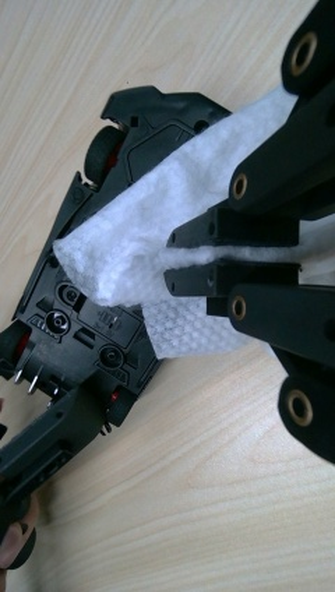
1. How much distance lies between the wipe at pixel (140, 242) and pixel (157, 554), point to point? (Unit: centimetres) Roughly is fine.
Roughly 17 centimeters
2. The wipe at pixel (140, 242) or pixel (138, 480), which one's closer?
The wipe at pixel (140, 242)
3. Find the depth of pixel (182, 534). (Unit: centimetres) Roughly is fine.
Roughly 15 centimeters
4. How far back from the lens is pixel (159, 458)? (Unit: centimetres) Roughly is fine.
Roughly 16 centimeters
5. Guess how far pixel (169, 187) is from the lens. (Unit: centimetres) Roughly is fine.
Roughly 9 centimeters
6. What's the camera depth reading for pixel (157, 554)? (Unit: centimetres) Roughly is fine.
Roughly 16 centimeters
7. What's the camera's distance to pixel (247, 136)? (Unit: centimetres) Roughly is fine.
Roughly 9 centimeters
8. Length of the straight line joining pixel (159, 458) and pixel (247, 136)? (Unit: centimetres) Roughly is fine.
Roughly 15 centimeters
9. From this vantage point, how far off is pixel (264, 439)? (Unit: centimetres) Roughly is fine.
Roughly 13 centimeters
